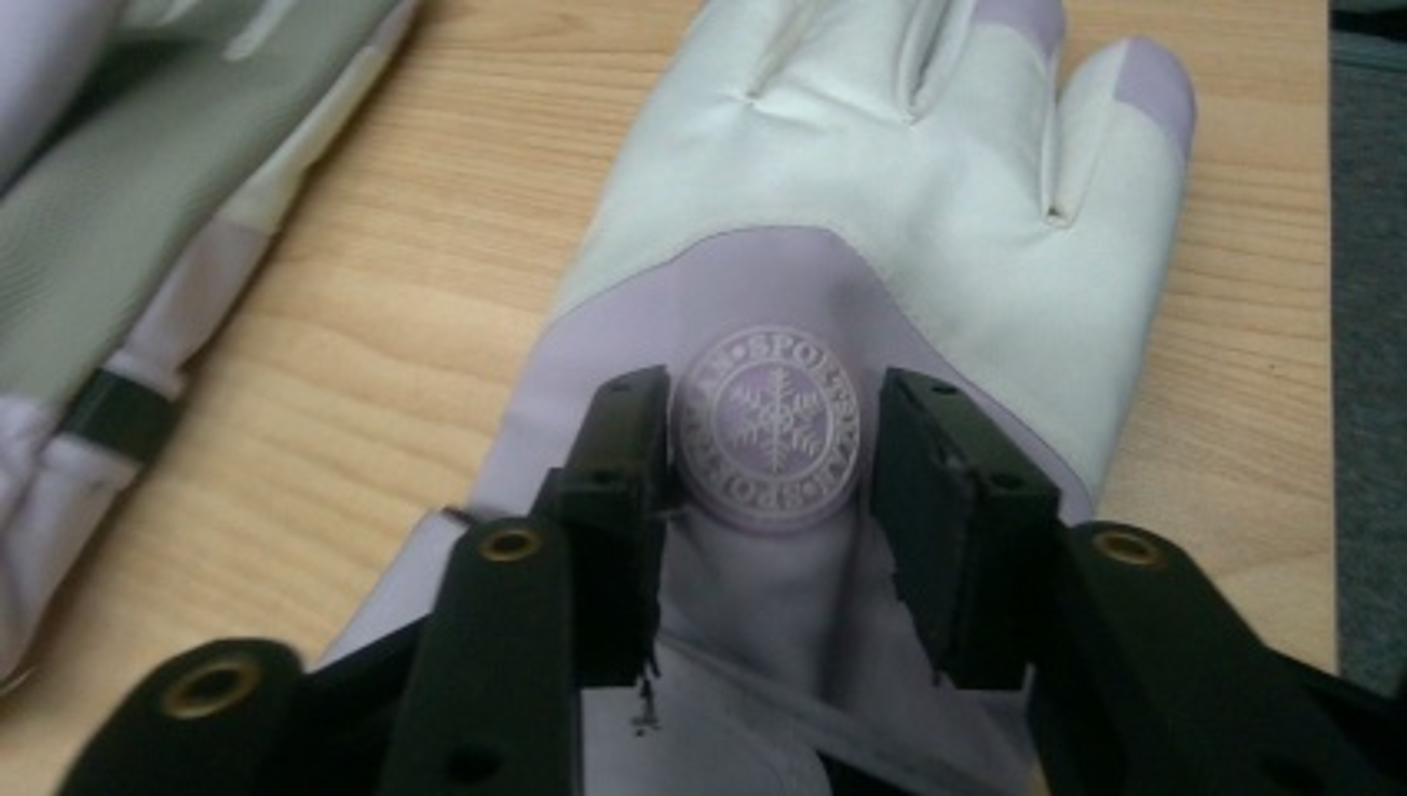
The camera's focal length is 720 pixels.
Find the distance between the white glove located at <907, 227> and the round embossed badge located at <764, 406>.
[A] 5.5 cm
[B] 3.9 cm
A
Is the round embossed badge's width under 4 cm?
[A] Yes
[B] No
A
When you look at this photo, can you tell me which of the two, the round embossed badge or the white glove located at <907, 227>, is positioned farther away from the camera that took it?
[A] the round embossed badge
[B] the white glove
B
